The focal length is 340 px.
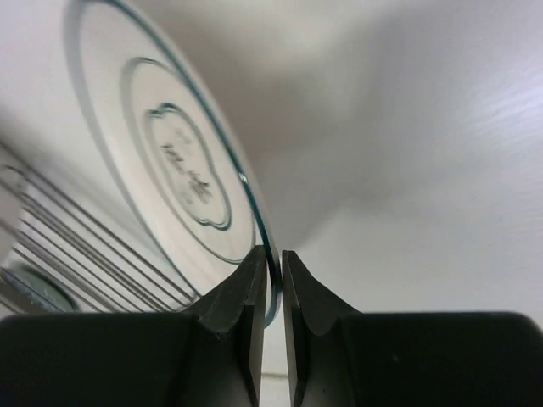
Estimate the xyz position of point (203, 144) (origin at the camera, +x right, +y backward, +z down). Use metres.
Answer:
(-0.046, -0.208, -0.039)

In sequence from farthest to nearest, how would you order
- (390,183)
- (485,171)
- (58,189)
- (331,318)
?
(58,189) > (390,183) > (485,171) > (331,318)

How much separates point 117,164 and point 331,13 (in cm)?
20.1

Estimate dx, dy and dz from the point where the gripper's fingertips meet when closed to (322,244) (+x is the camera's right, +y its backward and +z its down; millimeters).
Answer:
(34, -82, 4)

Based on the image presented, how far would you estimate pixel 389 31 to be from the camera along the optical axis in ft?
0.45

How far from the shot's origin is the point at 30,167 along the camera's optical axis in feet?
1.07

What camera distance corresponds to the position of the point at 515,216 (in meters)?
0.17

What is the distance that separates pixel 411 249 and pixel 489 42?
4.68 inches

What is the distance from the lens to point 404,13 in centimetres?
13.2

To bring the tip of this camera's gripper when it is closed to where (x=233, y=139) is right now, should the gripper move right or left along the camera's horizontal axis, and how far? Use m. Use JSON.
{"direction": "left", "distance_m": 0.023}

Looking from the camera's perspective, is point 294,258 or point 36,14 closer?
point 294,258

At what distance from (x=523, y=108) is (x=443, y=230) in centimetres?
7.5

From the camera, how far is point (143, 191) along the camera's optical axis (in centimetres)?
27.1

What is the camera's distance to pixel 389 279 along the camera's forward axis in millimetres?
228

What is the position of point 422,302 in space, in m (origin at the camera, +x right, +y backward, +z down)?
(0.101, -0.230, 0.066)

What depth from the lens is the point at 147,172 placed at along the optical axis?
0.25 m

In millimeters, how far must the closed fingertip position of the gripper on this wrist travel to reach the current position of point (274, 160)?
74

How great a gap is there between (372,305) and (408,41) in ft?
0.61

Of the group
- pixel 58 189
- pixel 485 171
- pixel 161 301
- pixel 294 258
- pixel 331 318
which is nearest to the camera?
pixel 331 318

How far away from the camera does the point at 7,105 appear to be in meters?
0.28

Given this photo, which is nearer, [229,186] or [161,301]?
[229,186]

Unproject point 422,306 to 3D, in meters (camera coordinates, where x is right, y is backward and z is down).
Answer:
(0.101, -0.233, 0.069)

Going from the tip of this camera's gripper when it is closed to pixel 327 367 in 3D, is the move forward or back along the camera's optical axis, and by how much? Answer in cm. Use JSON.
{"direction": "back", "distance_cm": 10.0}

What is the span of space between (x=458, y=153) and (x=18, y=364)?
6.84 inches

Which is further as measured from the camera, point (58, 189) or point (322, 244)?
point (58, 189)

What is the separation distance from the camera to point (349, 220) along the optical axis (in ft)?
0.69

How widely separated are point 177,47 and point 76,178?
191 millimetres
